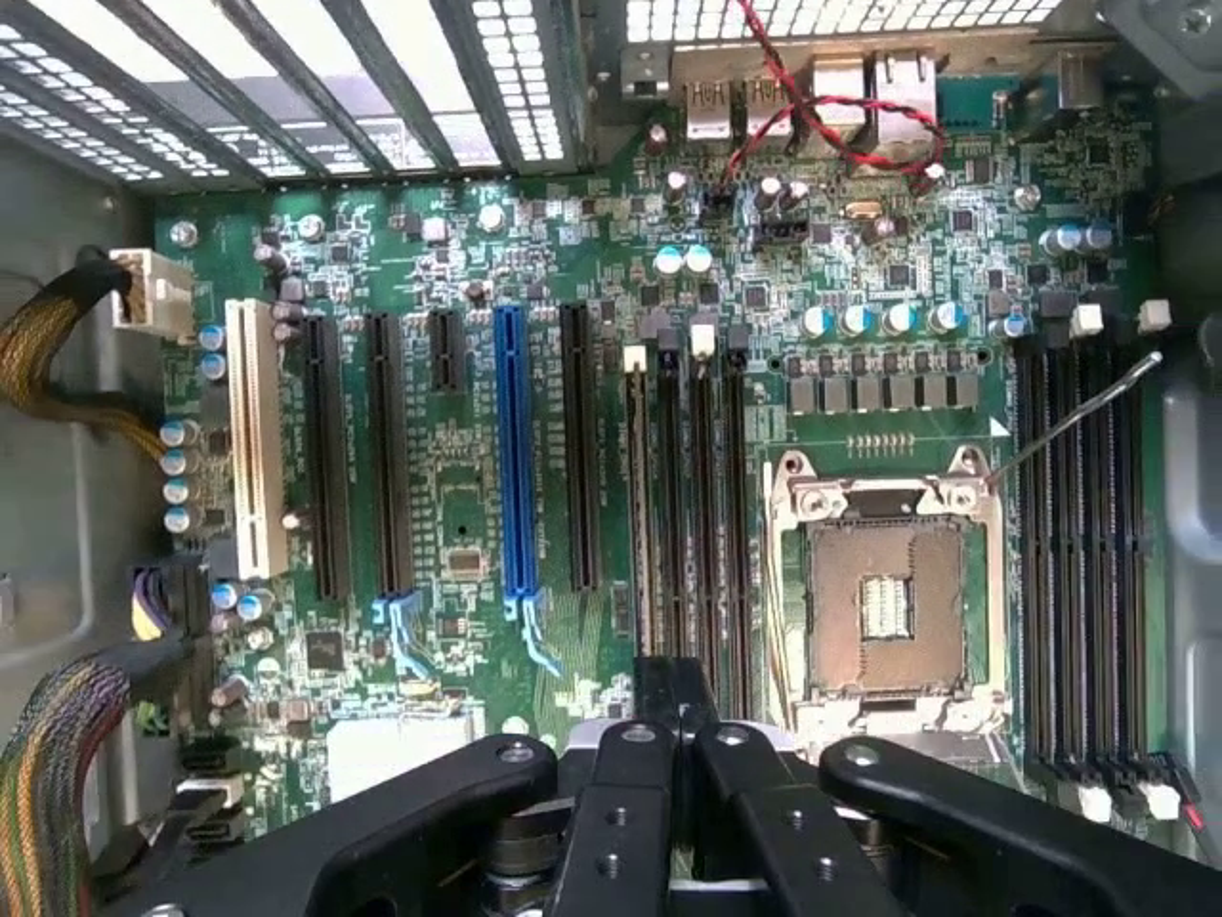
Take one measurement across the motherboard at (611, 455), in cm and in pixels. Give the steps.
True span ≈ 31.6 cm
Endpoints: (167, 470), (1157, 438)
Span in the image = √((1157 - 167)² + (470 - 438)²) = 991 px
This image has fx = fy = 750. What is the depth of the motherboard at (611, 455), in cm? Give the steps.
Distance from the camera = focal length × true span / span in the image = 750 × 31.6 / 991 = 23.9 cm
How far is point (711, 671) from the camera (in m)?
0.24
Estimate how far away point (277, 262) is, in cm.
23.6
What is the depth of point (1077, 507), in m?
0.24
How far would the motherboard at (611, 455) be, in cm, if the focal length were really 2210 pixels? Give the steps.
Distance from the camera = focal length × true span / span in the image = 2210 × 31.6 / 991 = 70.5 cm
